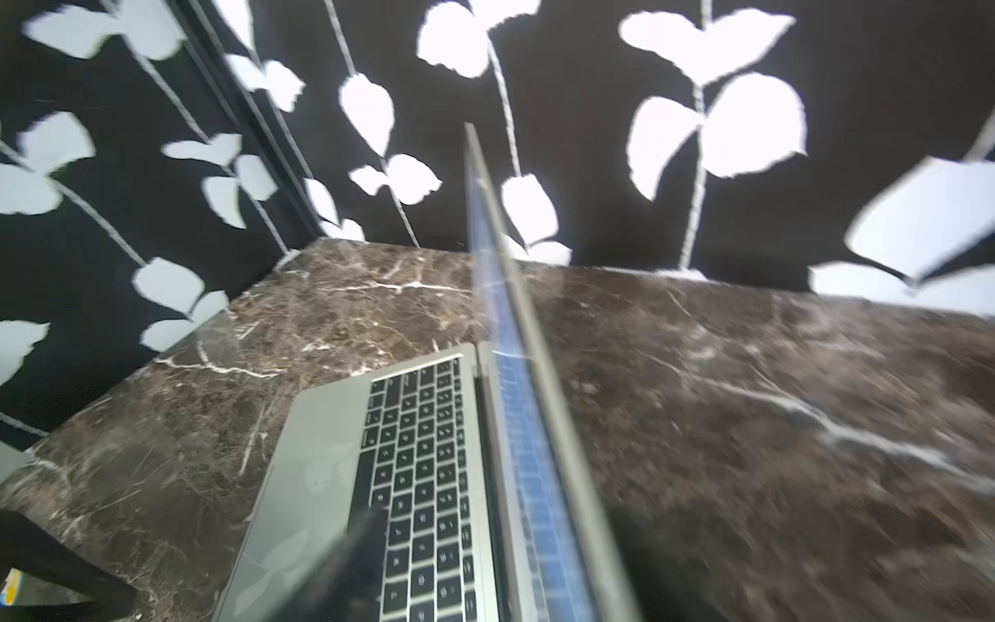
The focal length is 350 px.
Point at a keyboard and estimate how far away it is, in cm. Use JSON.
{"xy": [412, 456], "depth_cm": 30.8}
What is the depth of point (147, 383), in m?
0.493
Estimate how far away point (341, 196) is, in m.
0.657
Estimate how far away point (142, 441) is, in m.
0.410
